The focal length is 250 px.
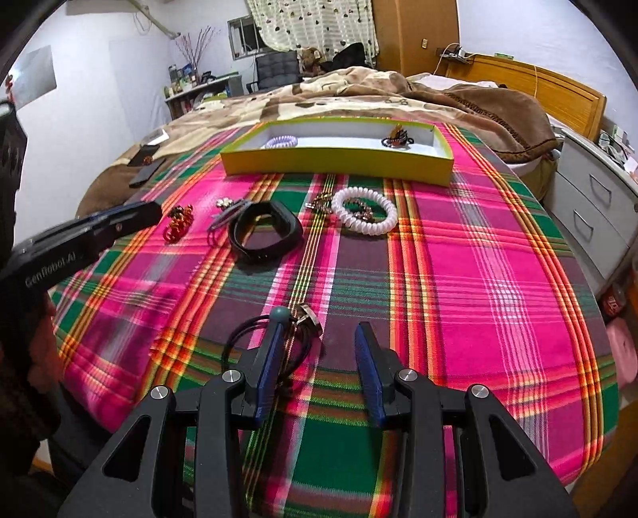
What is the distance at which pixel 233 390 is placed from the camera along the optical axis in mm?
71

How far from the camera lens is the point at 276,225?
206 mm

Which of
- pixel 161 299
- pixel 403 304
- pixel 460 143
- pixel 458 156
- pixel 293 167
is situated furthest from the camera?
pixel 460 143

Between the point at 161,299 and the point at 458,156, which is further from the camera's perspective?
the point at 458,156

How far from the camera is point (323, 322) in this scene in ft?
0.453

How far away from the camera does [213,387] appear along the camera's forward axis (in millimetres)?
69

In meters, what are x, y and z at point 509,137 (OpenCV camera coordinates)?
(0.604, -0.408, 0.508)

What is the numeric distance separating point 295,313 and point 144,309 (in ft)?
0.406

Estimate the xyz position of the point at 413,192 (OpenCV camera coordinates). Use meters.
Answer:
(0.095, -0.074, 0.223)

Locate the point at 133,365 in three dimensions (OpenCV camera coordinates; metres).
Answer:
(-0.125, 0.067, 0.122)

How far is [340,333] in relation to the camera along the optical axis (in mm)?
132

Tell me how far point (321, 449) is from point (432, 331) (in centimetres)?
8.7

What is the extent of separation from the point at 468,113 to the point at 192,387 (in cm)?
104.5

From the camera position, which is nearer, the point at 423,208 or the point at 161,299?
the point at 161,299

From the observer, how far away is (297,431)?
0.097 m

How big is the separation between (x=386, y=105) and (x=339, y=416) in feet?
3.172

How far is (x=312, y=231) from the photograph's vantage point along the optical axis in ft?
0.642

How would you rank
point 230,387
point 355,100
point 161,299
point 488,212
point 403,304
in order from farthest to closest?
point 355,100 > point 488,212 > point 161,299 > point 403,304 > point 230,387

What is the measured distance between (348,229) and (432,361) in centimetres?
11.9

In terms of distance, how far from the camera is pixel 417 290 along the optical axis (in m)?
0.146

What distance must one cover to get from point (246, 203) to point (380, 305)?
138mm

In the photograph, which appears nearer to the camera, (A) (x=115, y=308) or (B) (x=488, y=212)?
(A) (x=115, y=308)

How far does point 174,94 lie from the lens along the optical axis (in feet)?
5.661
